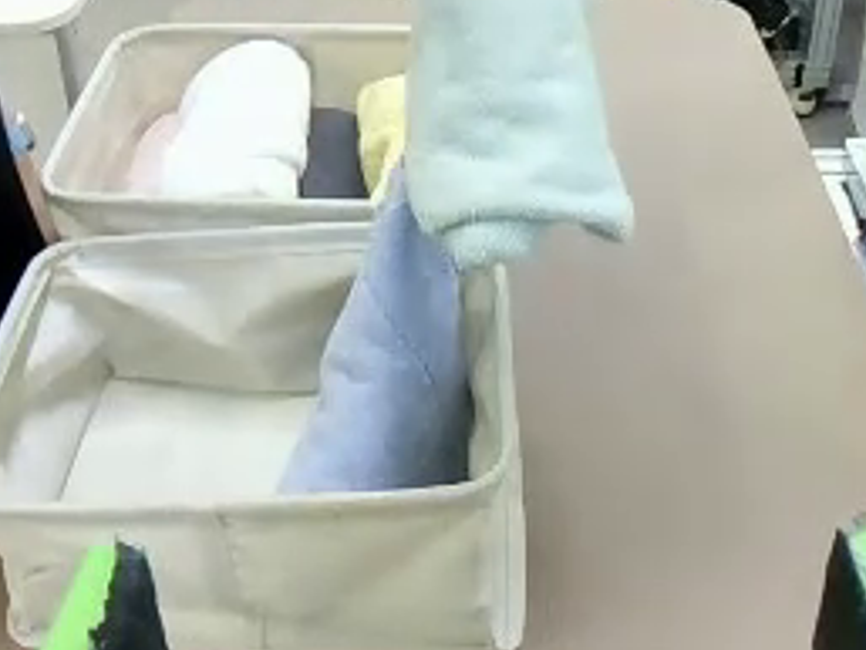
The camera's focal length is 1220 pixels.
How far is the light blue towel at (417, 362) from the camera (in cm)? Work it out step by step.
True size ~ 7.3 cm
Edge pixels: (334, 334), (465, 378)
Size in the image = sqrt((465 - 334)**2 + (378 - 334)**2) = 138 px
Depth = focal length * true size / size in the image = 1220 * 7.3 / 138 = 64.5 cm
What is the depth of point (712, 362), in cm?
80.1
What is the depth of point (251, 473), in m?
0.709
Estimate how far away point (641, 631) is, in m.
0.629
